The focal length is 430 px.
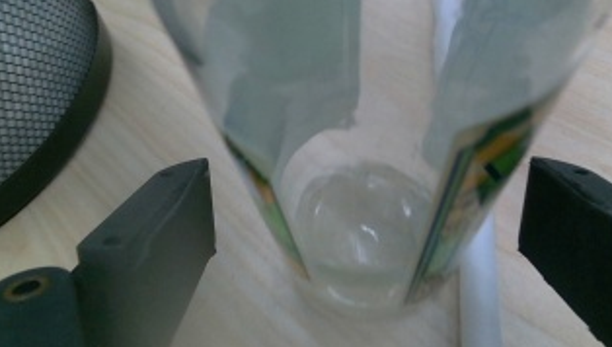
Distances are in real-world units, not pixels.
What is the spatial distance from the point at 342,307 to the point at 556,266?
0.256 feet

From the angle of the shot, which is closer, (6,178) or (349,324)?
(349,324)

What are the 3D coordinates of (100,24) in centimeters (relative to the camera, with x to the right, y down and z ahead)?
(-10.6, -7.7, 22.2)

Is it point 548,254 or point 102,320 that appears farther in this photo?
point 548,254

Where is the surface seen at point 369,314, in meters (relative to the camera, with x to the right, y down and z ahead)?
(0.022, 0.048, 0.145)

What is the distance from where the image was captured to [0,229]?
0.18 m

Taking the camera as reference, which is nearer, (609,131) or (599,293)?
(599,293)

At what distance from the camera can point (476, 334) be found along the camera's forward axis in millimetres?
134

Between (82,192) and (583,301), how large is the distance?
0.18 metres

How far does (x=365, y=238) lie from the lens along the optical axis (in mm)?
151

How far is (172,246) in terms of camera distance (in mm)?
79

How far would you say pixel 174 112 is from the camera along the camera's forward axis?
0.659 ft

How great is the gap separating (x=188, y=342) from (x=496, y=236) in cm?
11.4

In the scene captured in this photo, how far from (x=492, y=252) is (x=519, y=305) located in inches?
0.75

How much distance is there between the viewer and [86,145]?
197mm

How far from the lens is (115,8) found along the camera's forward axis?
0.804 feet

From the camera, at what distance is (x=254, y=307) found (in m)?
0.15

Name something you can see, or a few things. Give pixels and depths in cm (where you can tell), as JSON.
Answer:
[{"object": "bottle", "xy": [308, 98]}, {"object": "white stick", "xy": [478, 310], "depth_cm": 13.7}]
